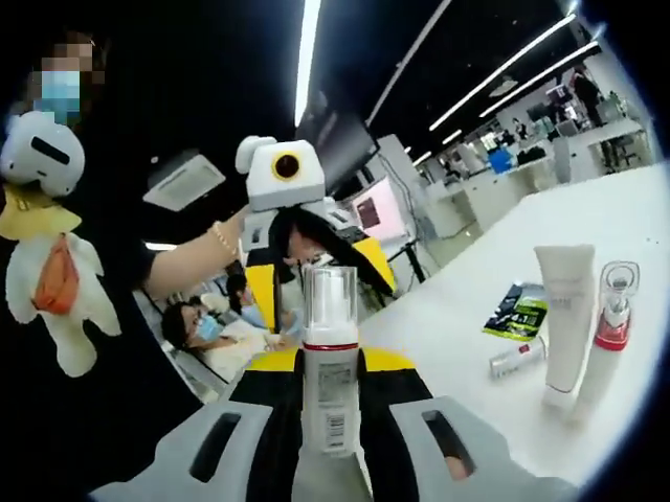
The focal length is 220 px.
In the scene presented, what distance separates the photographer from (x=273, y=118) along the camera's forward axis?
2429mm

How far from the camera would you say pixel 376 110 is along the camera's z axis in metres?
3.346

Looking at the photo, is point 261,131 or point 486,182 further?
point 261,131

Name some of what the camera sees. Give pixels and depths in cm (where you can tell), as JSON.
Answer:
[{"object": "white tube", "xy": [565, 324]}, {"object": "white table", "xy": [586, 230]}, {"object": "pump bottle", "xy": [330, 366], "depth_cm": 10.1}, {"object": "small tube", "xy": [516, 359]}, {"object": "green sachet", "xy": [516, 311], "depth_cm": 28.5}, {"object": "red-collared bottle", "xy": [609, 335]}]

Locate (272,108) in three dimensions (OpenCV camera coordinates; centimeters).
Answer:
(-72.2, -177.1, 222.8)

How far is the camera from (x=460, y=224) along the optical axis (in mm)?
3362

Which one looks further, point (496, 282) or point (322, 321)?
point (496, 282)

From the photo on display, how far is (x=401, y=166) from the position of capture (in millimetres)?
4349

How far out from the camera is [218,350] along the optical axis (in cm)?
71.8

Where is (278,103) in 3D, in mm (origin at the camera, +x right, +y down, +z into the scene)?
(-637, -1811, 2181)

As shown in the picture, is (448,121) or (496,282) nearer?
(496,282)

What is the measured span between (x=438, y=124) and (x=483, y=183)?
318.6 cm

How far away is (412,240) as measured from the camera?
738mm

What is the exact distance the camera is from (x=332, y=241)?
19.0cm

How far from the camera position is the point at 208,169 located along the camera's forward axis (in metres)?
2.291

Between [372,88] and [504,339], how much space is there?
3686 mm

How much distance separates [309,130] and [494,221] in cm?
265.2

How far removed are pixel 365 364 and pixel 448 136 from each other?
5.885 meters
